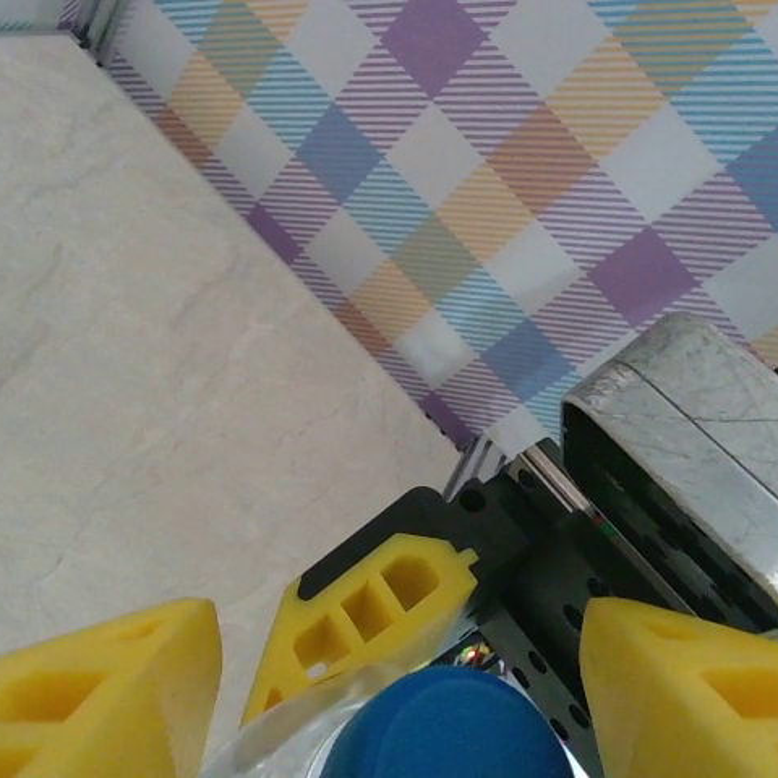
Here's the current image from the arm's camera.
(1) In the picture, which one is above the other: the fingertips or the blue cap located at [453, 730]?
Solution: the fingertips
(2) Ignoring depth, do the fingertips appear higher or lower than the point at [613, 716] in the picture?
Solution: higher
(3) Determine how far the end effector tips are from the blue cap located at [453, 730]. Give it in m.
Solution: 0.015
